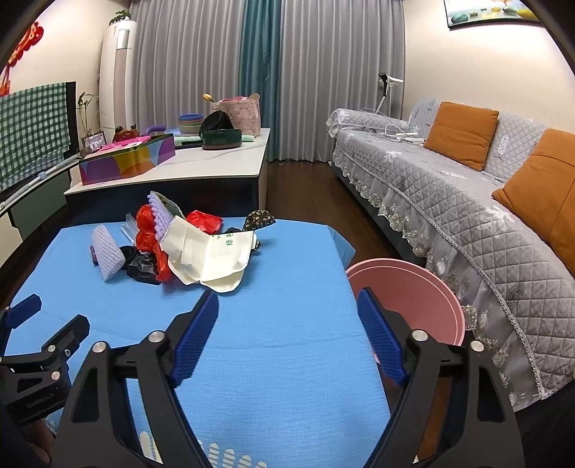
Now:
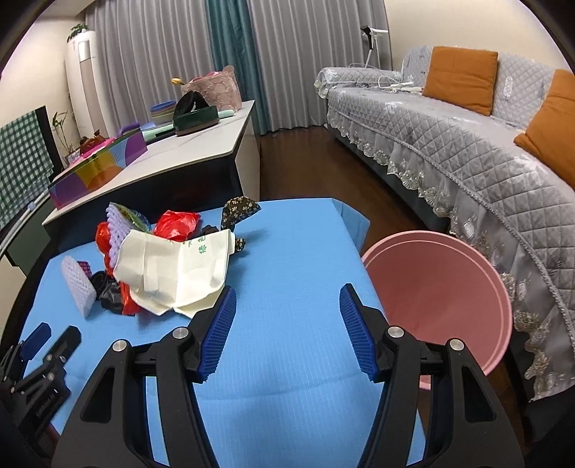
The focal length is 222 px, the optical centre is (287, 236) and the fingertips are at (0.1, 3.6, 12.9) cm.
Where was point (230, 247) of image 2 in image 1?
[252, 244]
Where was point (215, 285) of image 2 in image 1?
[238, 268]
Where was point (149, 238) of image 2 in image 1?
[189, 226]
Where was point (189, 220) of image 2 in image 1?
[214, 221]
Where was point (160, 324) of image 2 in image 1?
[184, 293]
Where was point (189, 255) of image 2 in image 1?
[217, 245]
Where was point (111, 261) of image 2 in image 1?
[157, 235]
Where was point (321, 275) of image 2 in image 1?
[315, 277]
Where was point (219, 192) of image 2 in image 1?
[236, 205]
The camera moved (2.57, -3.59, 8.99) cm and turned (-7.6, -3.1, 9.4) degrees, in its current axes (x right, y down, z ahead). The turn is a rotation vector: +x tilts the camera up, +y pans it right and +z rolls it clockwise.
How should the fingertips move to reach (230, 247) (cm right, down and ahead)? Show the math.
In image 1: (252, 244)
Lens distortion: small
Without the rotation = (252, 244) rotated by (7.6, 3.1, -9.4) degrees = (263, 219)
Shift in x = 263 - 230 = 33 px
Pixels from centre = 263 - 287 = -24 px
Depth = (focal length × move right - pixels from centre × move ahead) / shift = (222 × 2.57 - (-24) × 8.99) / 33 = (570.54 - (-215.76)) / 33 = 786.3 / 33 = 23.8 cm
Right of the camera ≈ -6.3 cm
Down from the camera ≈ 1.2 cm
Offset = (right, down, depth) - fingertips = (-6.3, 1.2, 23.8) - (0.1, 3.6, 12.9) = (-6.4, -2.4, 10.9) cm
If I closed now, would that point be between the fingertips? no
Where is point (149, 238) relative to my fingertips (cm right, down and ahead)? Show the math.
In image 1: (189, 226)
Lens distortion: too large to triangulate
Depth by eye ≈ 21.5 cm
Right of the camera ≈ -15.6 cm
Down from the camera ≈ 0.2 cm
Offset = (right, down, depth) - fingertips = (-15.6, 0.2, 21.5) - (0.1, 3.6, 12.9) = (-15.7, -3.4, 8.6) cm
If I closed now, would that point be between the fingertips? no
